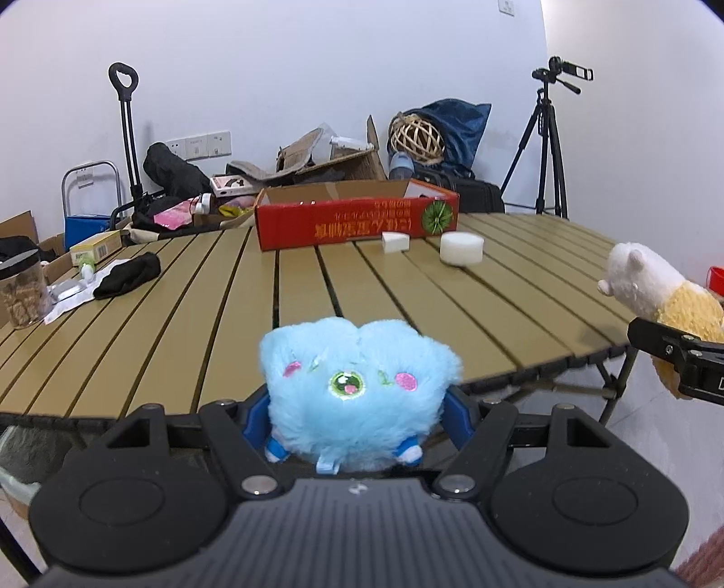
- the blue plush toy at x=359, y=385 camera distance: 117 mm.
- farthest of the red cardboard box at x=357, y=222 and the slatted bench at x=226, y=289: The red cardboard box.
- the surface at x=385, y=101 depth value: 1122 mm.
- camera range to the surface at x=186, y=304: 351 mm.
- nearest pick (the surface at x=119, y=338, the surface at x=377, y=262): The surface at x=119, y=338.
